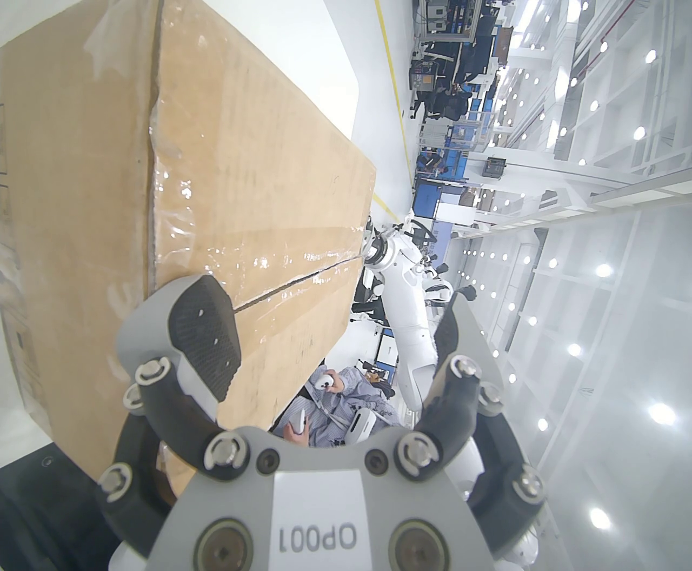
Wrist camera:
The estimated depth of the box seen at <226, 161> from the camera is 0.1 m.
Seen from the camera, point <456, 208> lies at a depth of 7.6 m.
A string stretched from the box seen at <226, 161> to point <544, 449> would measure 8.0 m.
